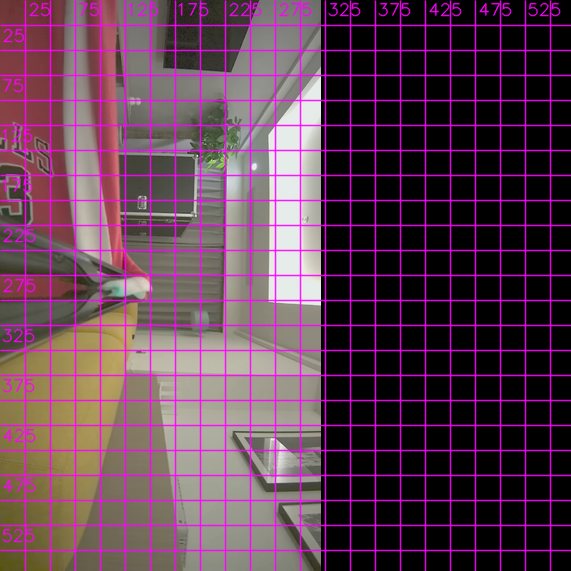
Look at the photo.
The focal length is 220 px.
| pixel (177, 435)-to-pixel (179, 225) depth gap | 1.43 m. |
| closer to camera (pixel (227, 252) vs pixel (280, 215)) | Pixel (280, 215). |
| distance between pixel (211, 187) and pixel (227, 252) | 1.11 m. |
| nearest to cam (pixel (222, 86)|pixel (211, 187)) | Pixel (222, 86). |
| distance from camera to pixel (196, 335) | 3.27 m. |
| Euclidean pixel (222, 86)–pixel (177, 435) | 3.42 m. |
